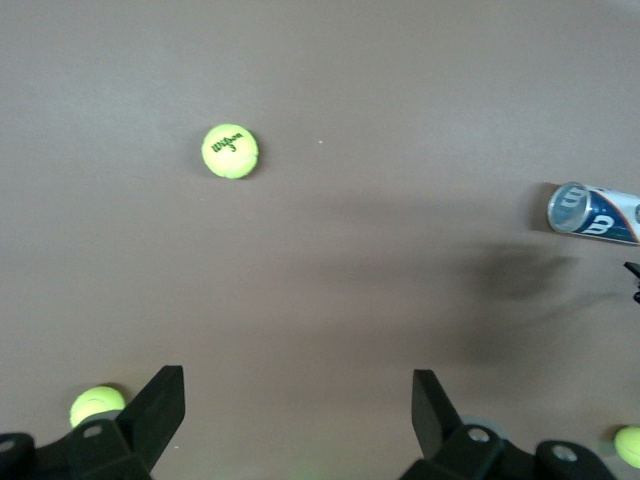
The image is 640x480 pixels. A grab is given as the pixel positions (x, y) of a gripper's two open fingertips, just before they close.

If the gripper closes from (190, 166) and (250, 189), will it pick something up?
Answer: No

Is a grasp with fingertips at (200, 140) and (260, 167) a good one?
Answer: Yes

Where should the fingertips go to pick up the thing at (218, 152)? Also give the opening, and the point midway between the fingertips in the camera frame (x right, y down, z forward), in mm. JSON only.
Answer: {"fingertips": [[227, 184], [234, 117]], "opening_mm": 87, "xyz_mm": [-120, -121, 504]}

